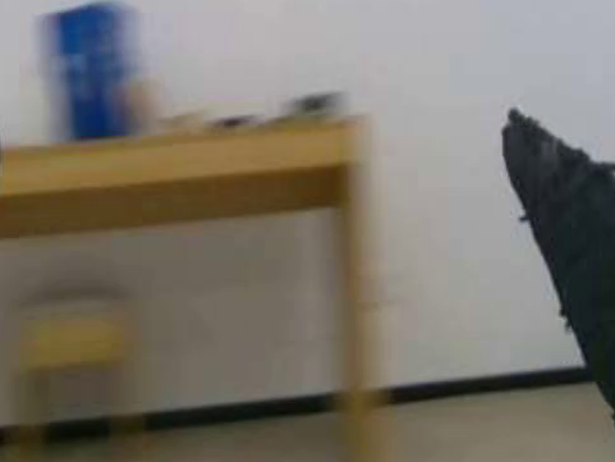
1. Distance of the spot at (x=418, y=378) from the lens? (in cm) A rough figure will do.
231 centimeters.
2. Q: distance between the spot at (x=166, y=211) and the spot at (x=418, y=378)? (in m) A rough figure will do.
0.98 meters.
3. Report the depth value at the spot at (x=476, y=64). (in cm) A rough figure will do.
232 centimeters.
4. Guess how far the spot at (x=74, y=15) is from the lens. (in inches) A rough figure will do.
67 inches.
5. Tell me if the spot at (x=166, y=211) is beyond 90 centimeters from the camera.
Yes.
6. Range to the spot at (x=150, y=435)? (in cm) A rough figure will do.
210 centimeters.
